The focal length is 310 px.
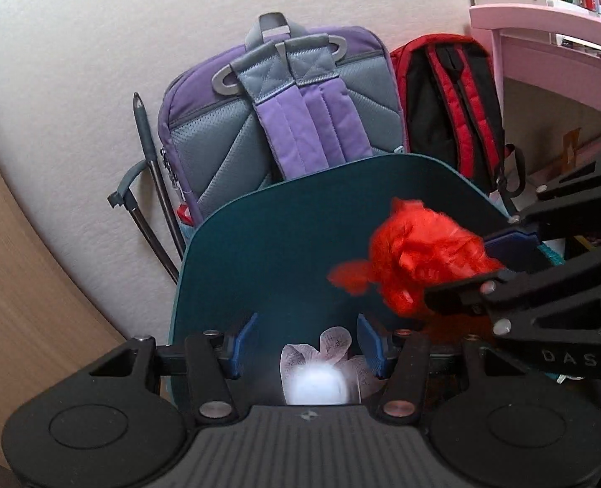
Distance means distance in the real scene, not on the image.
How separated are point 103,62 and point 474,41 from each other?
0.656 metres

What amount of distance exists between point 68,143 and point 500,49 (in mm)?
825

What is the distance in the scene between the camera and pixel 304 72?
0.286 meters

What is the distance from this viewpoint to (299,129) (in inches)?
11.83

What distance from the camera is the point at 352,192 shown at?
0.951ft

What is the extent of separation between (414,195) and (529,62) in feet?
1.539

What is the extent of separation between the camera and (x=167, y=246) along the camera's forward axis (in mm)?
529

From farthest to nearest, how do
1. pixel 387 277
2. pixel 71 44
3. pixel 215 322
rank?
pixel 71 44
pixel 215 322
pixel 387 277

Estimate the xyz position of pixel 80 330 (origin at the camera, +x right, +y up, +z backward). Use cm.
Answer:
(-42.5, -16.7, -48.1)

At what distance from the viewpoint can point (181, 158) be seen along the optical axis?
0.306m

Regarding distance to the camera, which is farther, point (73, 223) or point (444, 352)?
point (73, 223)

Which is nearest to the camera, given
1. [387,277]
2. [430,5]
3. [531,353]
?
[531,353]

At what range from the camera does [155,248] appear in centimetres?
47.8

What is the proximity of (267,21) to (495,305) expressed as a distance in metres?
0.309

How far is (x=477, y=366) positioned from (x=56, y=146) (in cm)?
59.6

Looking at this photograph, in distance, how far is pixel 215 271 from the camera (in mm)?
256

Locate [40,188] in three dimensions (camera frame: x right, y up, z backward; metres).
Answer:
(-0.468, 0.099, -0.414)

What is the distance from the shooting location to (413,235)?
0.154 meters

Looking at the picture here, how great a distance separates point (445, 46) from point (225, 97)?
0.433 metres

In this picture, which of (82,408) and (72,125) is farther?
(72,125)

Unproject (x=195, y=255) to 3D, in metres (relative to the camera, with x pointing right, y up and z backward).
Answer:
(-0.082, -0.009, -0.236)

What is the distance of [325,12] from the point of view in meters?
0.420

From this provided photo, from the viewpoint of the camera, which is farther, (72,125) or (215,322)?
(72,125)
